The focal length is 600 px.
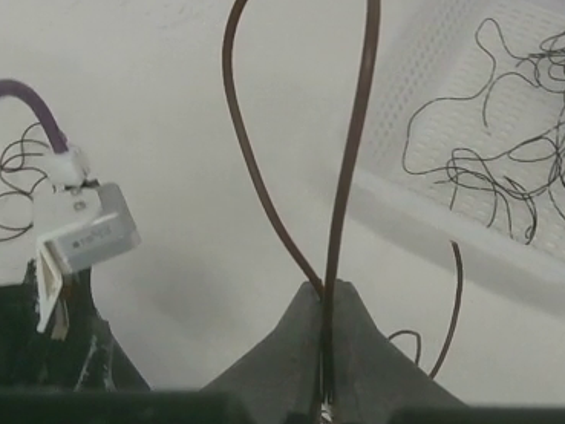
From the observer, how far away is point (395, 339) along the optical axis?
49.8 centimetres

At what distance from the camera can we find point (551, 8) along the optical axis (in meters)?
0.599

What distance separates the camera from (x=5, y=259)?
57.3cm

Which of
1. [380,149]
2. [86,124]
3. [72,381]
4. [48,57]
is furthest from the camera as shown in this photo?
[48,57]

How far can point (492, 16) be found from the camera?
60.7 cm

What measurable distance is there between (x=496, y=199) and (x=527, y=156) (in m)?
0.055

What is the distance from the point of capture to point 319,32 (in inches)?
25.52

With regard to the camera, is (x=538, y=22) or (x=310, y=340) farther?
(x=538, y=22)

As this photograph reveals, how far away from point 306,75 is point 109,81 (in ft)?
0.697

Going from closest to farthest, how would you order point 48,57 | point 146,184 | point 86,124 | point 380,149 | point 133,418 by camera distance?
point 133,418, point 380,149, point 146,184, point 86,124, point 48,57

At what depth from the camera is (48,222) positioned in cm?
29.8

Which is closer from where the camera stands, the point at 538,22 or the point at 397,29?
the point at 397,29

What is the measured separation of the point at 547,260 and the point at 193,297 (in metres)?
0.301

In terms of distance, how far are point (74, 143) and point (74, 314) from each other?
1.139 ft

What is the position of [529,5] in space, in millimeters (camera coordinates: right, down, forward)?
(259, -218, 607)

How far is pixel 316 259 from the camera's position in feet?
1.764

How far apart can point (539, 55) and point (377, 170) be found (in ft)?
0.698

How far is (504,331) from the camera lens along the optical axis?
48.7 cm

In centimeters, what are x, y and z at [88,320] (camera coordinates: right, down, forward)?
(-10.2, 5.7, 32.0)

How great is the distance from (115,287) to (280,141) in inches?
8.23

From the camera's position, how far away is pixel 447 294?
19.96 inches

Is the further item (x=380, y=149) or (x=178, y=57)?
(x=178, y=57)

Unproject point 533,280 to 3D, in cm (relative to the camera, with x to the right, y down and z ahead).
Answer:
(21.8, 5.9, 49.7)
